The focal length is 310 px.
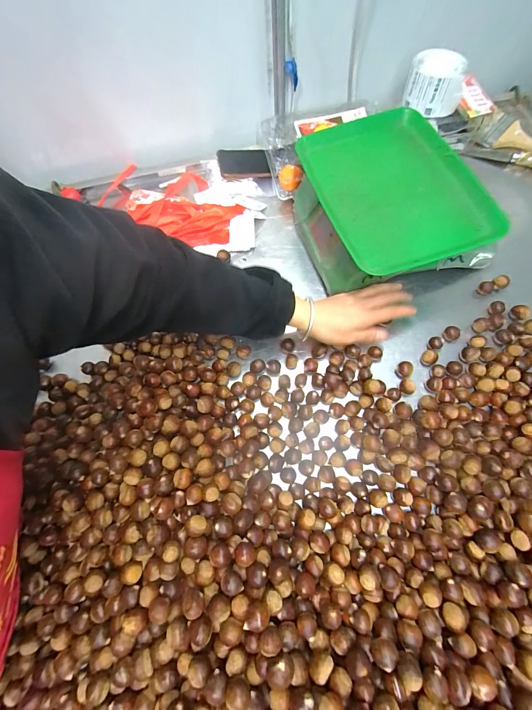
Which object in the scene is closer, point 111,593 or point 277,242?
point 111,593

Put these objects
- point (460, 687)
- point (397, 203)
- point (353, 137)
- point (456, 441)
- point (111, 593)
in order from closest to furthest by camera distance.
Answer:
1. point (460, 687)
2. point (111, 593)
3. point (456, 441)
4. point (397, 203)
5. point (353, 137)

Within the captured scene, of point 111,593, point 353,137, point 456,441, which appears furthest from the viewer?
point 353,137

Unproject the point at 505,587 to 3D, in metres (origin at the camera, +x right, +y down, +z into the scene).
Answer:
(0.252, 0.244, 0.322)

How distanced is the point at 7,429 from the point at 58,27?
0.626m

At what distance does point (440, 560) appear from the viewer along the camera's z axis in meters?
0.363

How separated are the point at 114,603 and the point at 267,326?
36.1 cm

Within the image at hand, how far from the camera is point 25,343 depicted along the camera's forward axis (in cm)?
22.1

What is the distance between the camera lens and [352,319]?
0.435 m

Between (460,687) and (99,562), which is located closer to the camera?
(460,687)

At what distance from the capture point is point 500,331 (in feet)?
1.504

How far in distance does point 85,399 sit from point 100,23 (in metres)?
0.573

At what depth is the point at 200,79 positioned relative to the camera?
0.544 meters

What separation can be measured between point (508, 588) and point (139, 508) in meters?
0.413

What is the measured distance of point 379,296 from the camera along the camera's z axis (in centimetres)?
45.8

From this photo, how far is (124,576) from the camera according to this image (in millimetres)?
342

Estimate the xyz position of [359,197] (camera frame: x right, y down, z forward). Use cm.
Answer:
(13.9, -23.4, 45.5)

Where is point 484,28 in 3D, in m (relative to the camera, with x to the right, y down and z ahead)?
(0.478, -0.715, 0.672)

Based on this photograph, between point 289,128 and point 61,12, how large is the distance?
37.6 centimetres

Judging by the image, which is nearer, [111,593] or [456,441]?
[111,593]

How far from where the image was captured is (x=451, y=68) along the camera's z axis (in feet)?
1.654

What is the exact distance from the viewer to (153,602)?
0.328m

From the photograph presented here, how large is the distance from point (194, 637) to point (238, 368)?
1.019 ft
